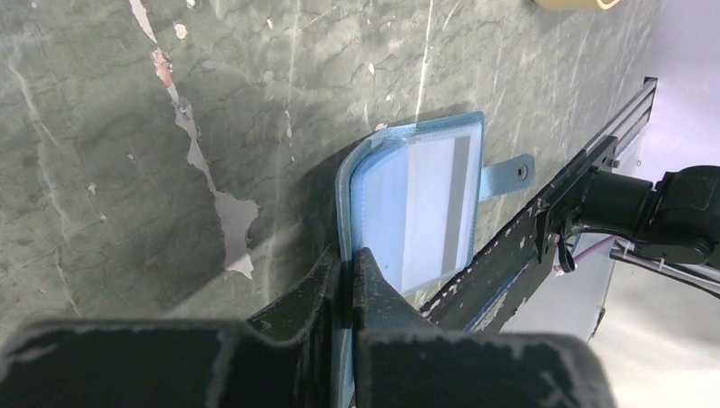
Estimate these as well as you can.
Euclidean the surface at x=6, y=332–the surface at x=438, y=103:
20 cm.
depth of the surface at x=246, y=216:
15 cm.
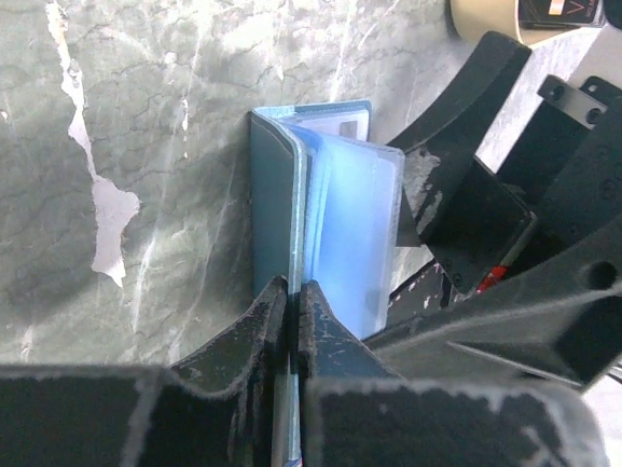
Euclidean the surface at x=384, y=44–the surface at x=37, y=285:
19 cm.
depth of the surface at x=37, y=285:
14 cm.
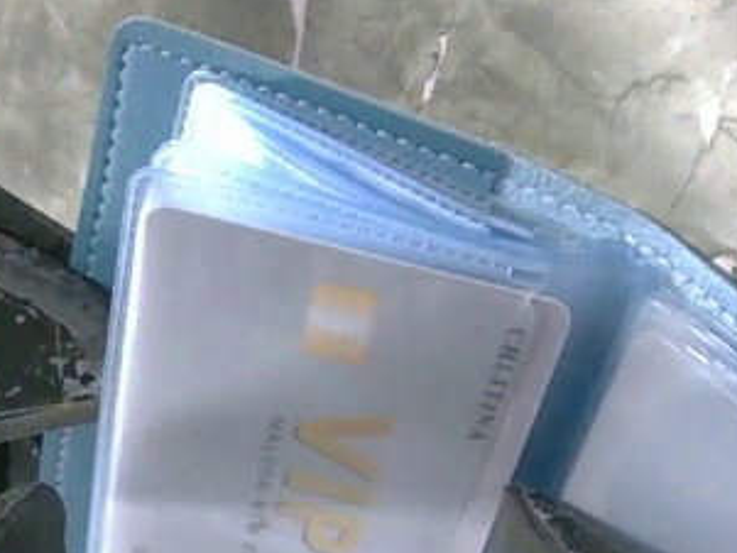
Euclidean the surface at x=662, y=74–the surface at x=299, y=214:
5 cm.
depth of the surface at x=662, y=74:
13 cm.
